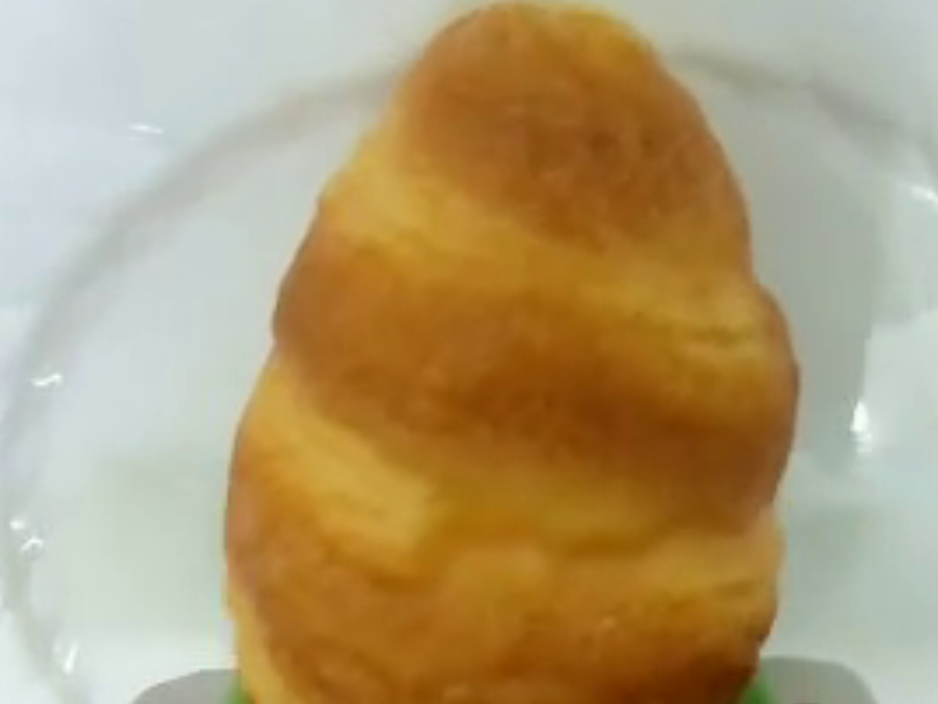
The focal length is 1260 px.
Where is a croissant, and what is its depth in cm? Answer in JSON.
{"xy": [512, 439], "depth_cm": 9.6}
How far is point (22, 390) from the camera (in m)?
0.138
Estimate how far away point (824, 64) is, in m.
0.113
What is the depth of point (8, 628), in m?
0.156
